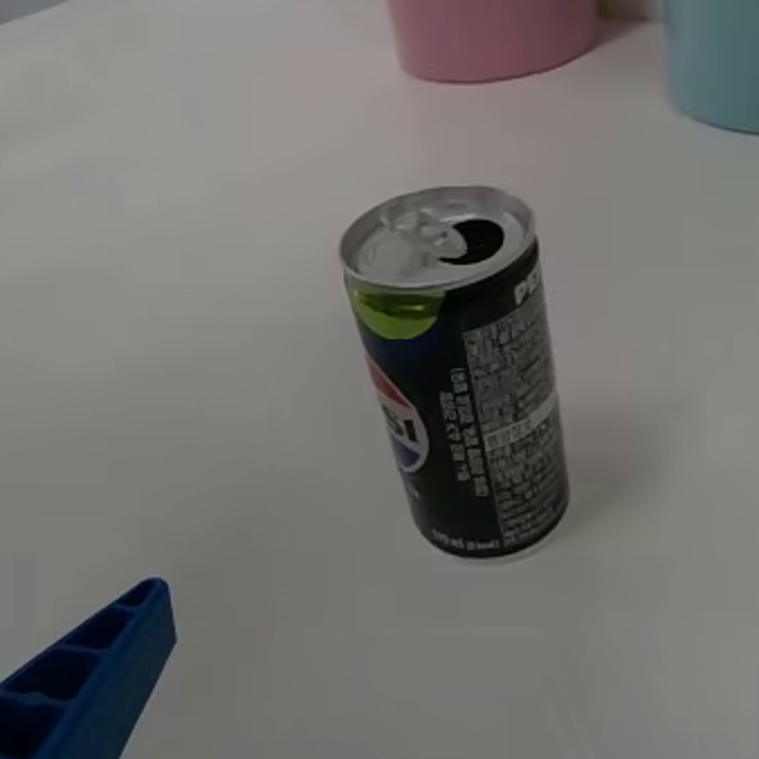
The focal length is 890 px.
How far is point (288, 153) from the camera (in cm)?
55.4
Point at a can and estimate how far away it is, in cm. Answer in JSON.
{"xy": [452, 322], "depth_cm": 22.0}
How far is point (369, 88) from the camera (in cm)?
62.9
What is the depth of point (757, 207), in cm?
42.2
